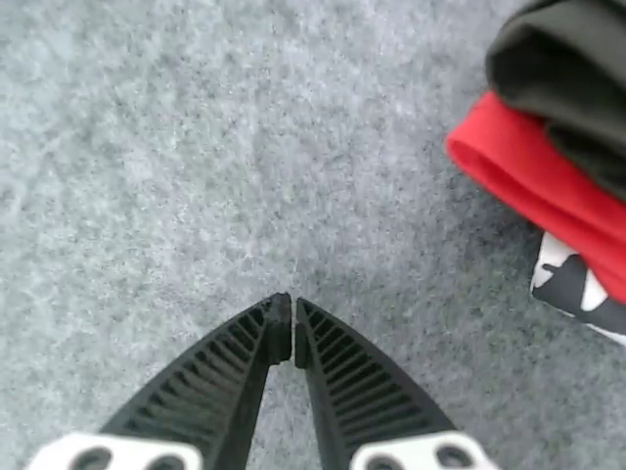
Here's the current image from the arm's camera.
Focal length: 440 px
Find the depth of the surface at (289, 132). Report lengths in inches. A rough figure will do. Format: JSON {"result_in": 6}
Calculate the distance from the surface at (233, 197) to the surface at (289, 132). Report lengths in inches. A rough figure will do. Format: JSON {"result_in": 1}
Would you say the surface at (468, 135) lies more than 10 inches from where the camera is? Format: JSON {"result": false}
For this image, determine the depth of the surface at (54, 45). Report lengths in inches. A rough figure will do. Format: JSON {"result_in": 6}
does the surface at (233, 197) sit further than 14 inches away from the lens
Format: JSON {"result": false}
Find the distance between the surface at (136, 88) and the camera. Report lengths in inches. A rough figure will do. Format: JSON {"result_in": 6}
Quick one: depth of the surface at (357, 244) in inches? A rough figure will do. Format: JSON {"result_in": 6}
